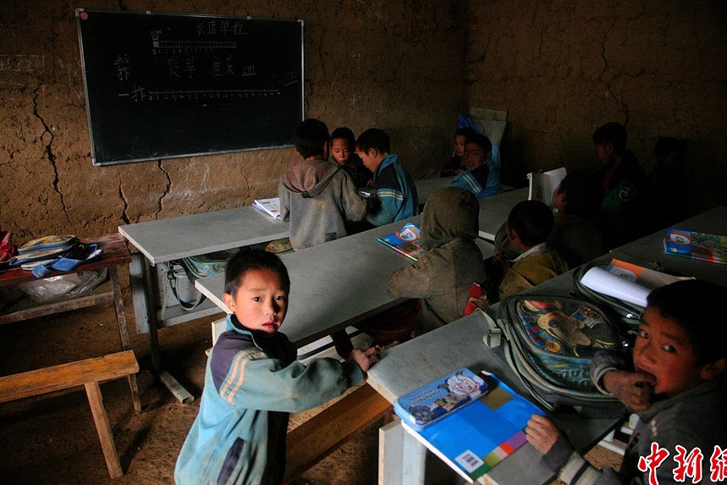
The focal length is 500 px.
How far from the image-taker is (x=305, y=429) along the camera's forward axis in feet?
5.82

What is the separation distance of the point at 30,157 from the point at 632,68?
4.44 meters

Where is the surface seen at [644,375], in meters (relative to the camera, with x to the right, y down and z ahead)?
(0.63, 0.30, 1.13)

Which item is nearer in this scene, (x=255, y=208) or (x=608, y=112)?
(x=255, y=208)

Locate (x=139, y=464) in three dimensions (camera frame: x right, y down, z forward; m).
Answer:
(-1.00, 0.99, 2.22)

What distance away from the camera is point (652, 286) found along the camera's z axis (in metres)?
1.78

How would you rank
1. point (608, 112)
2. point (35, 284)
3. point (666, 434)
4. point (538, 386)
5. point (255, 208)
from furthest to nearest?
point (608, 112), point (255, 208), point (35, 284), point (538, 386), point (666, 434)

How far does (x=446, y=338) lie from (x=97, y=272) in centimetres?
242

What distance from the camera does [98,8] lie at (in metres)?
3.17

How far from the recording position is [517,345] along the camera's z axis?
138cm

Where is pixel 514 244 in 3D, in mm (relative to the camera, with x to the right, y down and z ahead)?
(638, 7, 2122)

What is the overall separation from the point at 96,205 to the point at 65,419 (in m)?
1.57

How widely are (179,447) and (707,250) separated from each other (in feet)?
8.44

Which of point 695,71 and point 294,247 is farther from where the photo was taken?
point 695,71

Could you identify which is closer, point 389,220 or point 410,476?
point 410,476

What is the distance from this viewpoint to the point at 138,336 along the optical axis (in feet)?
10.8

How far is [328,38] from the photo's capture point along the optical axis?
14.0 feet

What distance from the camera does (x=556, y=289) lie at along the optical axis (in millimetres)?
1821

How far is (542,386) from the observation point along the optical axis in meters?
1.25

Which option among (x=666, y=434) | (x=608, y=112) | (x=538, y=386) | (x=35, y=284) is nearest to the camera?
(x=666, y=434)

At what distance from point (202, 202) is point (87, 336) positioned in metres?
1.29

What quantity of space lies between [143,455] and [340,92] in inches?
129

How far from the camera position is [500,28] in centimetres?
491
